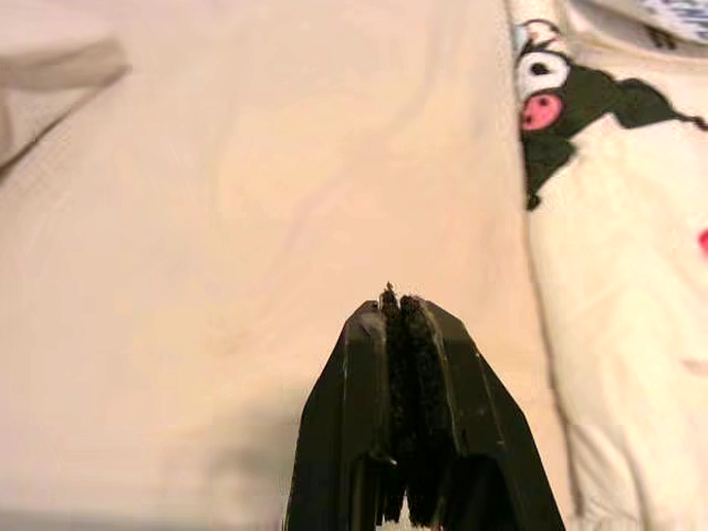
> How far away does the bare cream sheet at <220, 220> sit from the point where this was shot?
Roughly 396 millimeters from the viewpoint.
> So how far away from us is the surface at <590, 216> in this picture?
365 millimeters.
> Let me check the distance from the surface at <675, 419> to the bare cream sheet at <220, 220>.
Around 365 millimeters.
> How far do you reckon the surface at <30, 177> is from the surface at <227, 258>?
Best guess: 212 millimeters.
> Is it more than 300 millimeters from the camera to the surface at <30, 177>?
Yes.
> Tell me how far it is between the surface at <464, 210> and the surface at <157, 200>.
I'd say 278 millimeters.
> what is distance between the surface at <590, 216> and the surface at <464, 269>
My estimate is 111 millimeters.
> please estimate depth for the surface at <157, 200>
It's roughly 405 millimeters from the lens.
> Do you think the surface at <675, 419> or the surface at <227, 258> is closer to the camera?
Pretty sure it's the surface at <675, 419>.
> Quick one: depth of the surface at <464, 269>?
I'd estimate 375 millimeters.
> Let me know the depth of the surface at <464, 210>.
Maybe 404 millimeters.
